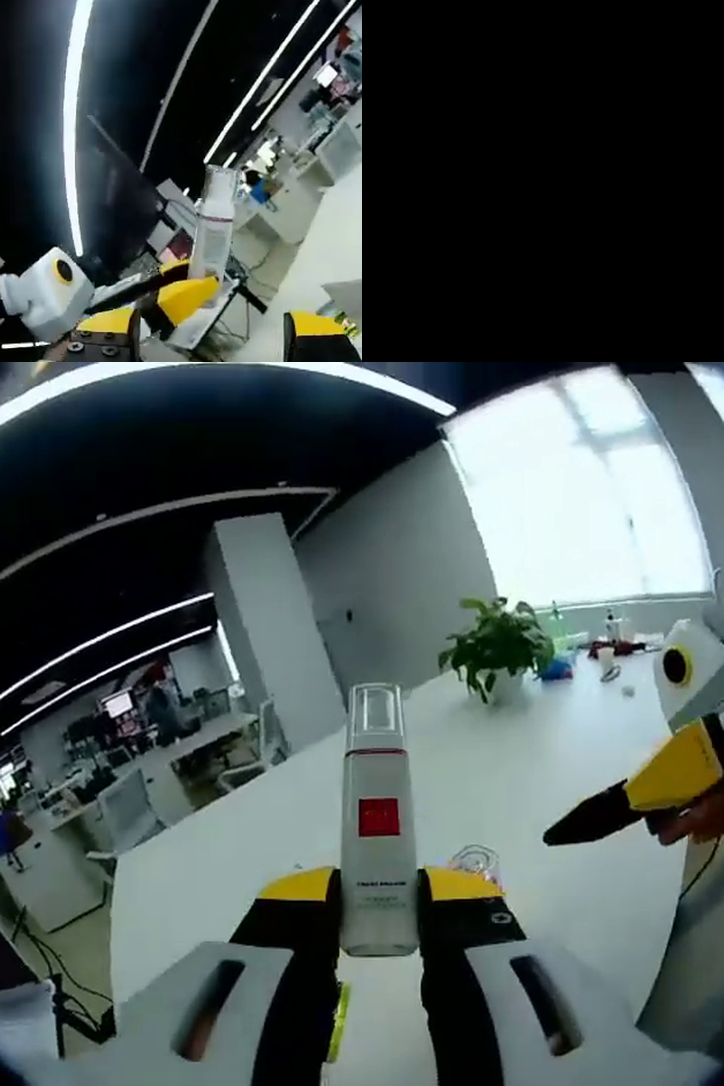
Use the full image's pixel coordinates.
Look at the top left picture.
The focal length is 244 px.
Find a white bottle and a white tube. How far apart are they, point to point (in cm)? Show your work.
White bottle: at (215, 222), depth ≈ 18.7 cm
White tube: at (354, 310), depth ≈ 17.8 cm
Offset in the image plane ≈ 16.0 cm
Depth offset = 18.7 − 17.8 = 0.9 cm
Straight-line distance = √(offset in the image plane² + depth offset²) = √(16.0² + 0.9²) = 16.0 cm
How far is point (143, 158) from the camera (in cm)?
421.2
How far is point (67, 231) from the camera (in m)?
3.564
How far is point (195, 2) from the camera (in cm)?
209.6
